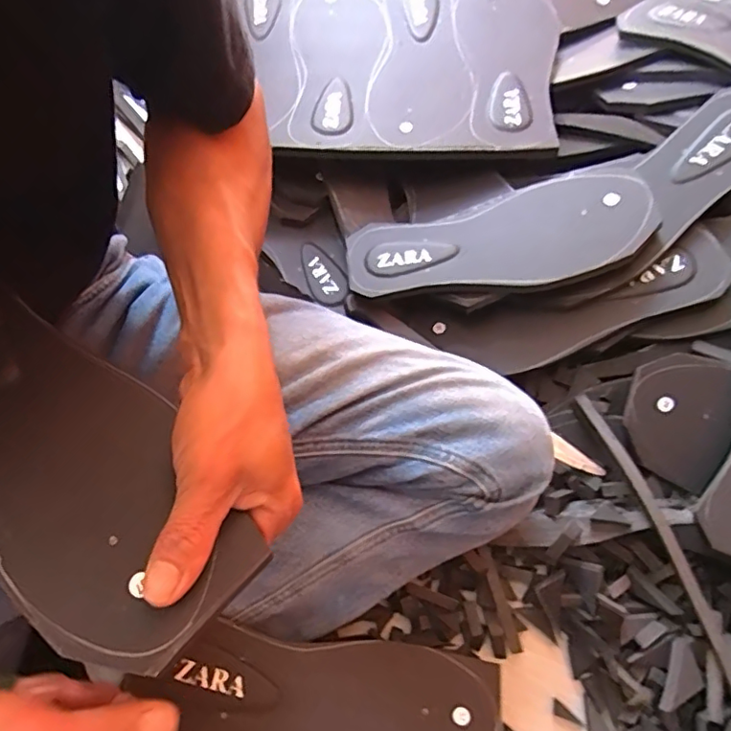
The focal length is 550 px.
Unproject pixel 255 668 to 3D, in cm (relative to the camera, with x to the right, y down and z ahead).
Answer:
(-7.5, 20.5, 35.5)

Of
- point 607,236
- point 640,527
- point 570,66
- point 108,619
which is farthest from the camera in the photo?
point 570,66

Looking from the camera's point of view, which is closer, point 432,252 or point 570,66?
point 432,252

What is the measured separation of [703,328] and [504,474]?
0.786 ft

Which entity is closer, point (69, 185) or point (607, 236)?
point (69, 185)

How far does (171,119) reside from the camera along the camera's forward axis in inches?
12.85

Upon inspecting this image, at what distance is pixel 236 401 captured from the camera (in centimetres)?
23.9

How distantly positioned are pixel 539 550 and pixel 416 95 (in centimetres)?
43.4

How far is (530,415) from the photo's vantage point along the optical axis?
37.8 cm

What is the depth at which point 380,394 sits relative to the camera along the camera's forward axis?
1.224ft

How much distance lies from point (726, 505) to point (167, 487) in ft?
1.285

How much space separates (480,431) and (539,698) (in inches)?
9.18

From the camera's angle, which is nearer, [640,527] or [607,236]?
[640,527]

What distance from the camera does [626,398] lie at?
48.6cm

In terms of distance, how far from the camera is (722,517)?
416 millimetres

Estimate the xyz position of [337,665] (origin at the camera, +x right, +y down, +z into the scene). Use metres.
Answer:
(-0.020, 0.209, 0.371)

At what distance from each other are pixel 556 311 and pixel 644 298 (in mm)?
67

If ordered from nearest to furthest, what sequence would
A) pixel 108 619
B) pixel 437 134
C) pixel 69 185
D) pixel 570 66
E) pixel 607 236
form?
pixel 108 619 → pixel 69 185 → pixel 607 236 → pixel 437 134 → pixel 570 66

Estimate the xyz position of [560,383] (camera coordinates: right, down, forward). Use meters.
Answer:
(0.169, 0.018, 0.509)

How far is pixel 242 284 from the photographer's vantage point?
0.912 ft

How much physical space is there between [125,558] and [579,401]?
37.3 cm

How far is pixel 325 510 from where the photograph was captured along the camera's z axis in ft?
1.234

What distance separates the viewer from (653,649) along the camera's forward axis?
0.417 m
